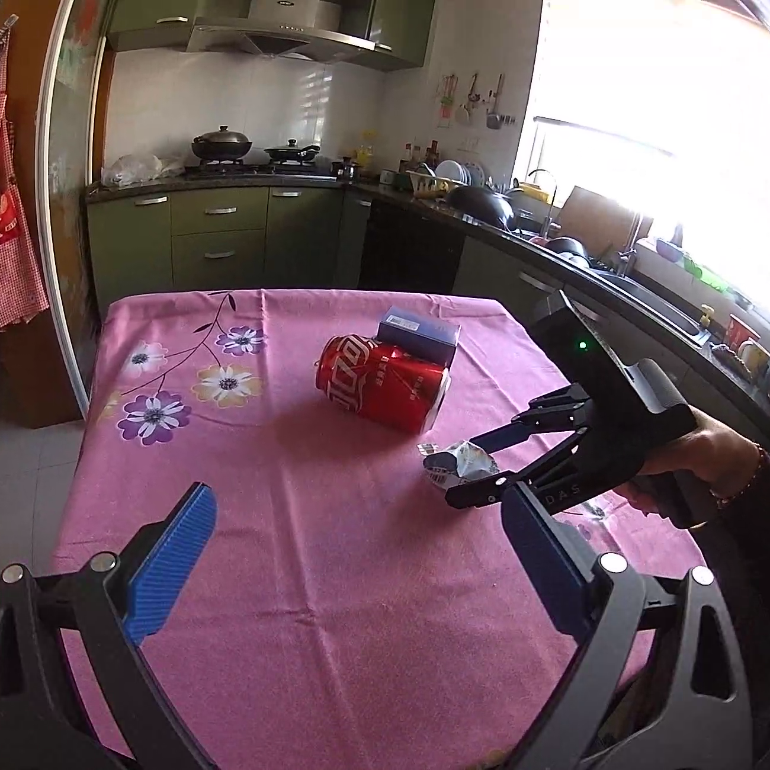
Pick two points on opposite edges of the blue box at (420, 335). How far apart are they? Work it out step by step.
Physical size ≈ 7.7 cm
Edges: (379, 323), (457, 347)
Size in the image = sqrt((457 - 379)^2 + (347 - 323)^2) = 82 px
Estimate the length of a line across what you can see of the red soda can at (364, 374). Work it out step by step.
Physical size ≈ 11.2 cm
Edges: (321, 356), (439, 406)
Size in the image = sqrt((439 - 321)^2 + (406 - 356)^2) = 128 px
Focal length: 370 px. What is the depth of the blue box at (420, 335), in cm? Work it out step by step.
Depth = focal length * physical size / size in the image = 370 * 7.7 / 82 = 34.7 cm
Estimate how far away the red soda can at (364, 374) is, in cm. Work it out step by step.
Depth = focal length * physical size / size in the image = 370 * 11.2 / 128 = 32.4 cm
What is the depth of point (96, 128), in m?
1.153
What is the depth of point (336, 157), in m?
2.016
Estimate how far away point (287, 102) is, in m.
1.666
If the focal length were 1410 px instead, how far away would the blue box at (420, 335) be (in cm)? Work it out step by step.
Depth = focal length * physical size / size in the image = 1410 * 7.7 / 82 = 132.4 cm
